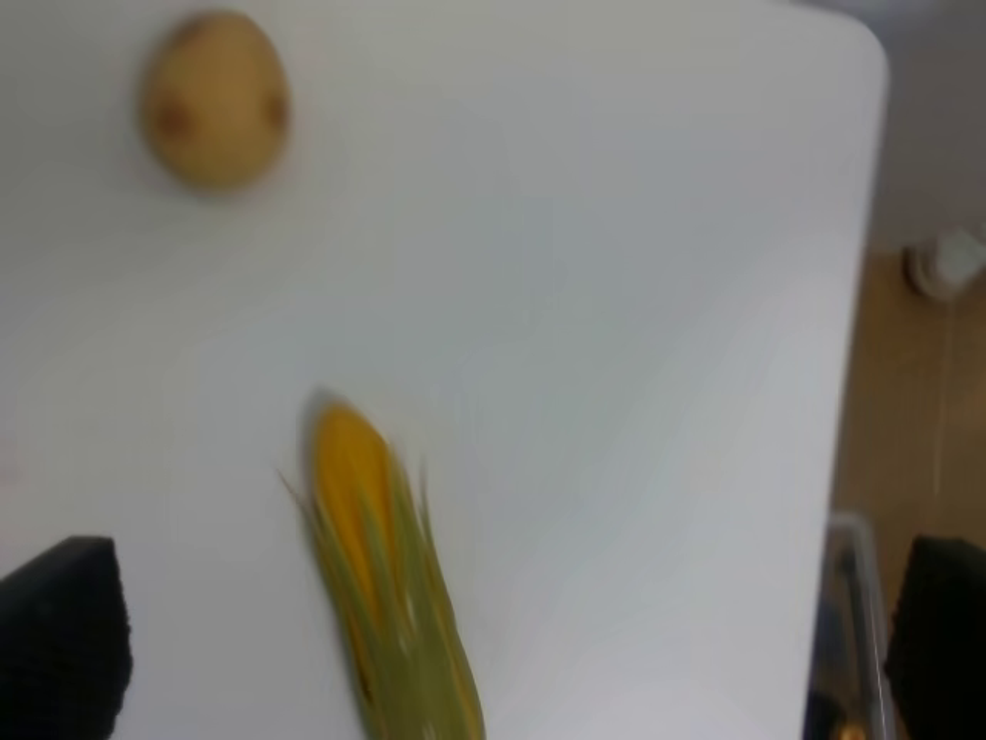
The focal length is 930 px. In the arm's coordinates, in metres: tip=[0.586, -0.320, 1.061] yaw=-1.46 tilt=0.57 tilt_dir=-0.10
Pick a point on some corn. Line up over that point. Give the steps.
Corn: at (385, 585)
Where the gripper would land: (412, 553)
Error right in the picture ≈ -0.010 m
Error up in the picture ≈ -0.013 m
Picture right, in the arm's axes = (cos(yaw), sin(yaw)) = (cos(-1.46), sin(-1.46)) = (0.111, -0.994)
Picture up, in the arm's axes = (-sin(yaw), cos(yaw)) = (0.994, 0.111)
Move = error right · picture right + error up · picture up = -0.010 · (0.111, -0.994) + (-0.013) · (0.994, 0.111) = (-0.014, 0.008) m
Goal = tip + move = (0.586, -0.320) + (-0.014, 0.008) = (0.572, -0.312) m
Length of the move = √((-0.014)² + 0.008²) = 0.016 m
Lined up already (within 0.02 m)? 0.016 < 0.02, so yes
